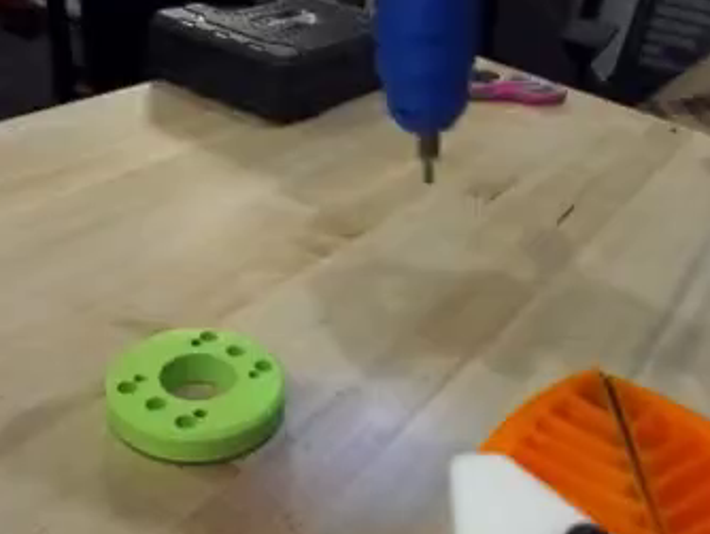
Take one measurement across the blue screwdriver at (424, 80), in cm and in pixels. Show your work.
Real size ~ 3.8 cm
Edges: (383, 80), (468, 80)
Apparent size = 468 - 383 = 85 px
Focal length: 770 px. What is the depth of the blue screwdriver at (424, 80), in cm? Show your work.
Depth = focal length * real size / apparent size = 770 * 3.8 / 85 = 34.4 cm
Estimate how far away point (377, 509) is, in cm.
37.2
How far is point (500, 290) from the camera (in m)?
0.552
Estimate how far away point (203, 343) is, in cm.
41.7
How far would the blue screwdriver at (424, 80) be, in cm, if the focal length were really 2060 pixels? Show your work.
Depth = focal length * real size / apparent size = 2060 * 3.8 / 85 = 92.1 cm
